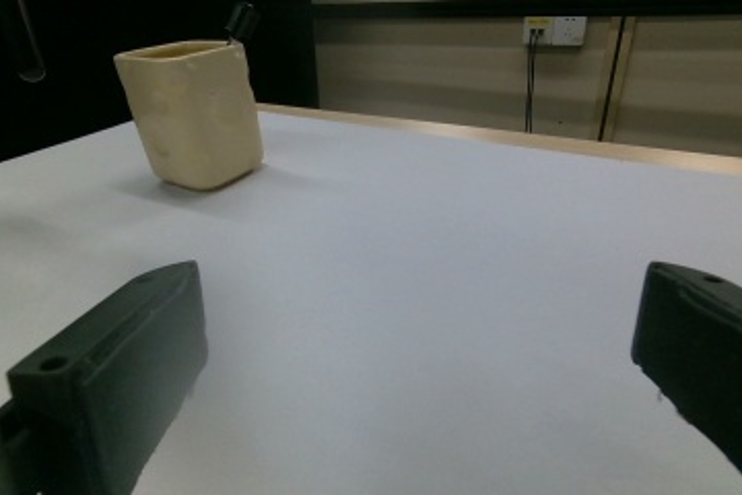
Query: Would a ruler show the cream square cup as wider than 200 mm? Format: JSON
Result: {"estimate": false}
Query: If I'm looking through this camera, how far away is the cream square cup (mm)? Format: JSON
Result: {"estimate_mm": 330}
